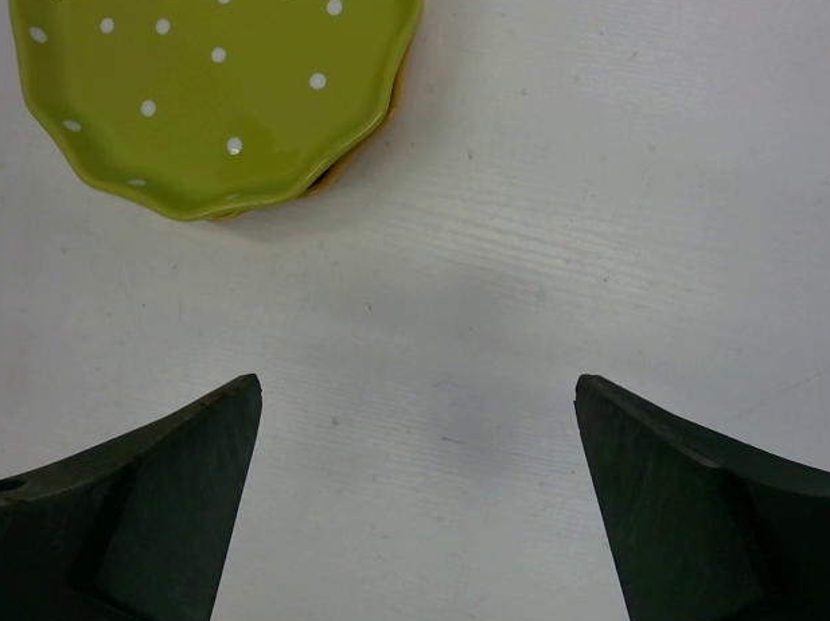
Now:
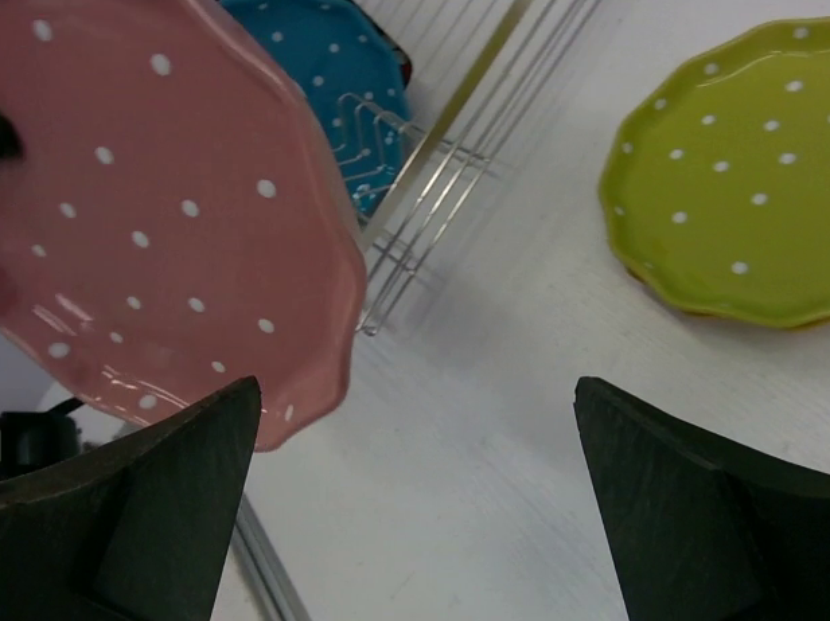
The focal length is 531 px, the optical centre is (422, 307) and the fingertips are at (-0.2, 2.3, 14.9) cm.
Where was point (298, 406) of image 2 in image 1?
out of view
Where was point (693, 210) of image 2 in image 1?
[158, 93]
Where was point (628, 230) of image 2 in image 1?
[96, 146]
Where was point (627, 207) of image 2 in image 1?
[81, 117]
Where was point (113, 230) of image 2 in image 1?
out of view
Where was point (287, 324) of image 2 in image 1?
out of view
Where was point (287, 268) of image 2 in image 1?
out of view
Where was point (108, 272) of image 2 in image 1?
out of view
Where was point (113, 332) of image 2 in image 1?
out of view
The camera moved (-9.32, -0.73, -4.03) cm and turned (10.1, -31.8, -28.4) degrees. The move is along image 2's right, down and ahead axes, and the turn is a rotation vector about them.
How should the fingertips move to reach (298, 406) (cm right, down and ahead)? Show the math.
Same point in image 1: out of view, so can't triangulate
Depth by eye ≈ 19.8 cm
Right of the camera = (x − centre x) × depth ÷ focal length = (298 − 422) × 19.8 ÷ 531 = -4.6 cm
Down from the camera = (y − centre y) × depth ÷ focal length = (406 − 307) × 19.8 ÷ 531 = 3.7 cm
From the fingertips = (right, down, depth) − fingertips = (-4.6, 3.7, 19.8) − (-0.2, 2.3, 14.9) = (-4.4, 1.4, 4.9) cm
Would closing now pinch that exact spot? no
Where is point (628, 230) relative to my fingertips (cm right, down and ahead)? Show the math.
Same point in image 1: (96, 146)
Lens distortion: small
Corrected for the turn = (96, 146) rotated by (-10.1, 31.8, 28.4) degrees = (493, 208)
Disparity in x = 493 − 628 = -135 px
Pixels from centre = 493 − 422 = 71 px
Depth = (focal length × move right − pixels from centre × move ahead) ÷ disparity = (531 × (-9.32) − 71 × (-4.03)) ÷ (-135) = (-4948.92 − (-286.13)) ÷ (-135) = -4662.79 ÷ (-135) = 34.5 cm
Right of the camera = (x − centre x) × depth ÷ focal length = (628 − 422) × 34.5 ÷ 531 = 13.4 cm
Down from the camera = (y − centre y) × depth ÷ focal length = (230 − 307) × 34.5 ÷ 531 = -5.0 cm
From the fingertips = (right, down, depth) − fingertips = (13.4, -5.0, 34.5) − (-0.2, 2.3, 14.9) = (13.6, -7.3, 19.6) cm
Would closing now pinch that exact spot? no
